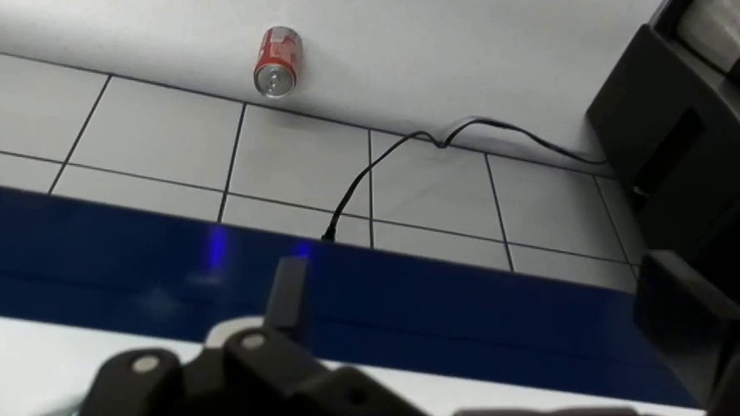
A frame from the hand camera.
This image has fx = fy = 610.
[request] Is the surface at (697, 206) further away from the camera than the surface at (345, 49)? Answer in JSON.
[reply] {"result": false}
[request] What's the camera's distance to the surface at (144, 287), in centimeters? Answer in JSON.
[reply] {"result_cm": 27.6}
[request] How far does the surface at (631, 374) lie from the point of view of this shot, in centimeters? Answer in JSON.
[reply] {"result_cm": 31.8}
